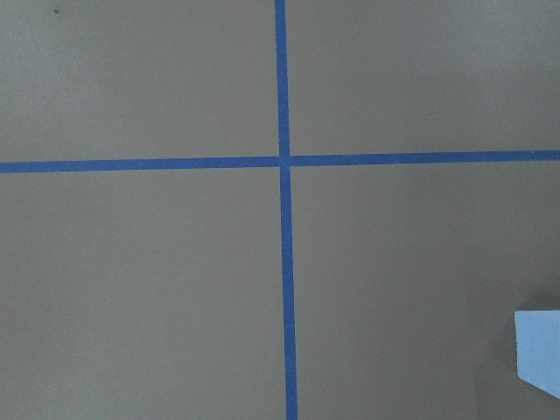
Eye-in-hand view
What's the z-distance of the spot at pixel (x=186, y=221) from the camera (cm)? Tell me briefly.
36.9 centimeters or so.
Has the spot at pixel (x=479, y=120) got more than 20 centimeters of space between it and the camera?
Yes.
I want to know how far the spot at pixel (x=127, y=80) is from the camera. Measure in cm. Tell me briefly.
Estimated at 37.8 centimeters.
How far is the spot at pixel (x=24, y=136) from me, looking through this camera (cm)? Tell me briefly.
About 37.1 centimeters.
